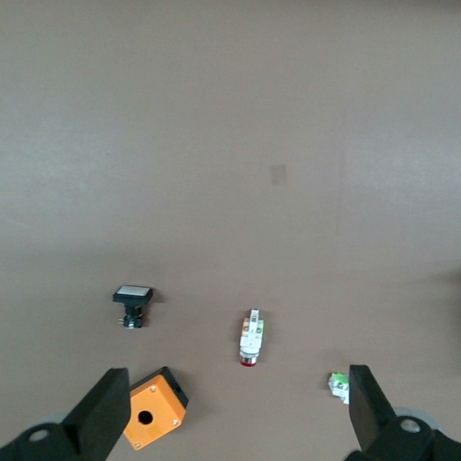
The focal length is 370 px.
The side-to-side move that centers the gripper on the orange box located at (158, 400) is 140 mm to the left.
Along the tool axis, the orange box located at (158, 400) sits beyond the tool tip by 339 mm.
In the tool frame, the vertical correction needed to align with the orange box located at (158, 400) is 202 mm down.
